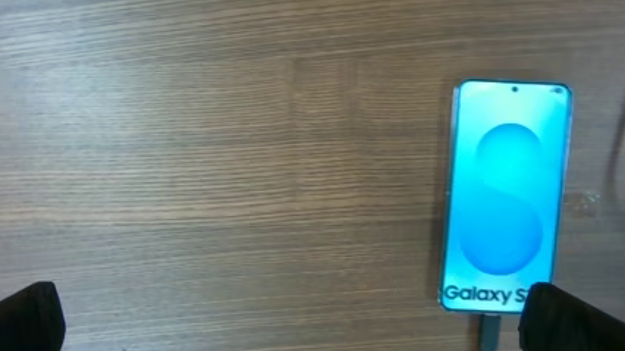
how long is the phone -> about 5.7 inches
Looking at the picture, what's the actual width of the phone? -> about 2.7 inches
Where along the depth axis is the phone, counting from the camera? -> about 11.3 inches
